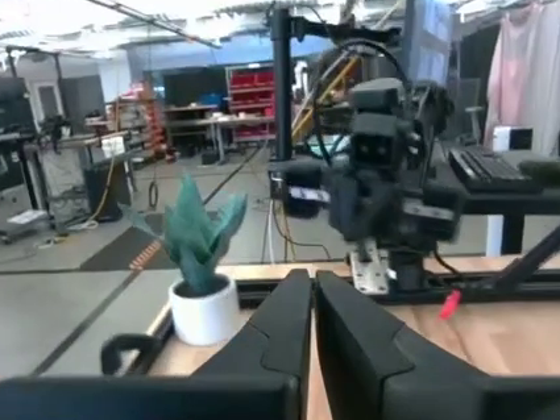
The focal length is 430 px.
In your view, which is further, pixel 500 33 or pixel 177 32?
pixel 177 32

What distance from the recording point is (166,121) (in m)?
5.376

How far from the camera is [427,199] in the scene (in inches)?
17.04

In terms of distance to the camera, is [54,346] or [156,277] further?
[156,277]

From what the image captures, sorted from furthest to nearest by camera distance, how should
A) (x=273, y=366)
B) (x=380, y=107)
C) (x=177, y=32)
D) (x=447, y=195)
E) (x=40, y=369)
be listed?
(x=177, y=32), (x=40, y=369), (x=380, y=107), (x=447, y=195), (x=273, y=366)

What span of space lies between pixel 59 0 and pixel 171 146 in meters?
2.025

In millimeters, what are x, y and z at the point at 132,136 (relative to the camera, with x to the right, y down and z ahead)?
(-1836, -918, 5282)

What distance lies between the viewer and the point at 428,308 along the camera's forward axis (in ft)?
2.121

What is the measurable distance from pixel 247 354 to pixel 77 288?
121.11 inches

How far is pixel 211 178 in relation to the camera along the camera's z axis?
16.895ft

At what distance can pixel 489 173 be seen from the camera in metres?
1.061

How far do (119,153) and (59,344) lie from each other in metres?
2.911

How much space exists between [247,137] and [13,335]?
380.4 centimetres

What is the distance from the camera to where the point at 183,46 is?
5139 millimetres

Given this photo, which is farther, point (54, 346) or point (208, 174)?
point (208, 174)

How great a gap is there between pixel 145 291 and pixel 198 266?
7.408 feet

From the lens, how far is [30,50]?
4757 mm

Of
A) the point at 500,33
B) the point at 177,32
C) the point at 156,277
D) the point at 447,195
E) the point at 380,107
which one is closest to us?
the point at 447,195

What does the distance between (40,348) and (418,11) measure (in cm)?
227.4

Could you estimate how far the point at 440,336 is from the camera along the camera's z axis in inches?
22.79

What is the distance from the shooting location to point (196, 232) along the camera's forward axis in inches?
22.95

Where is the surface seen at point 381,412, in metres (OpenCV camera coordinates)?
(0.014, 0.028, 0.059)

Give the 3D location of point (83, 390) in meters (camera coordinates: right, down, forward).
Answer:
(-0.016, 0.015, 0.035)
